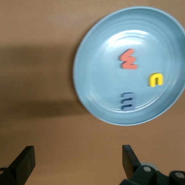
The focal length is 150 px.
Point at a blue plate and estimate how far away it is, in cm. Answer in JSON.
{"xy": [99, 77], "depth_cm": 26.3}
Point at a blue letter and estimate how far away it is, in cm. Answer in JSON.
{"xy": [128, 101], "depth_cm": 28.0}
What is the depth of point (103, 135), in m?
0.31
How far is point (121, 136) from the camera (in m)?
0.32
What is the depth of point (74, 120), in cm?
29.4
